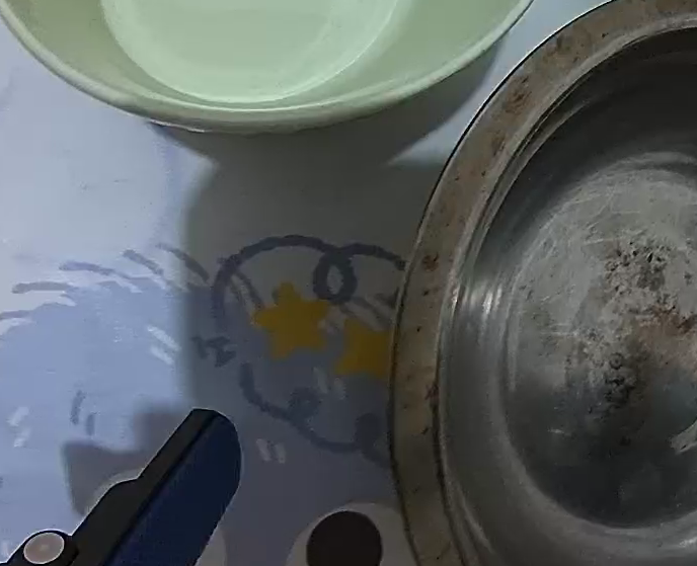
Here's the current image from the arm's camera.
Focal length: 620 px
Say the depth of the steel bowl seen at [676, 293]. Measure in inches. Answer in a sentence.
The steel bowl seen at [676, 293] lies at roughly 6.4 inches from the camera.
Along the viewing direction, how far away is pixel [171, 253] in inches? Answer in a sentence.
The distance between the lens and pixel [171, 253] is 5.7 inches.
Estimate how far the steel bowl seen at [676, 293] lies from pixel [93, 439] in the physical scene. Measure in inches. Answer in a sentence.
Pixel [93, 439] and the steel bowl seen at [676, 293] sit about 6.4 inches from each other.
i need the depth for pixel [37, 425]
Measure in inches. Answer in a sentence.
By my estimate, pixel [37, 425] is 5.6 inches from the camera.
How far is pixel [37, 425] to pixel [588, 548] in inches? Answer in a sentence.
A straight line from pixel [37, 425] to pixel [588, 548] would be 5.7 inches long.
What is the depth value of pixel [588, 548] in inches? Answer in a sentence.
From the viewpoint of this photo, pixel [588, 548] is 5.8 inches away.
